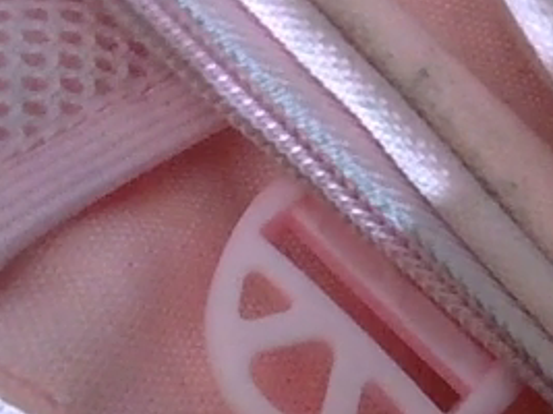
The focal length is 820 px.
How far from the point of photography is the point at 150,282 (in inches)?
3.68

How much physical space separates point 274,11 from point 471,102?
0.069ft

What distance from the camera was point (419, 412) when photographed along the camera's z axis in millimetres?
83

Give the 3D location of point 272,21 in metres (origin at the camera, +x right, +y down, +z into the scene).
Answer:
(0.000, -0.018, 0.081)

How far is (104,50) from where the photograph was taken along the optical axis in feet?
0.290

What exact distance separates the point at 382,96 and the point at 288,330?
0.090 feet

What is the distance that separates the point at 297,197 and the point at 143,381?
2.6 centimetres

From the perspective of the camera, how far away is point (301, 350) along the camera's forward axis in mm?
89

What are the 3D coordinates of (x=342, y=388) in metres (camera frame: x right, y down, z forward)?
(0.007, 0.019, 0.086)

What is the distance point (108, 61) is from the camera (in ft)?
0.291

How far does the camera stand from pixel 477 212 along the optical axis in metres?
0.079

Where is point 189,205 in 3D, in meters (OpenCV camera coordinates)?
(-0.010, 0.000, 0.095)

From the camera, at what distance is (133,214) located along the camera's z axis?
94 mm

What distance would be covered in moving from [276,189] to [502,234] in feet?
0.084

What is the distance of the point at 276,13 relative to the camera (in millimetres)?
80

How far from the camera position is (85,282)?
0.301 ft
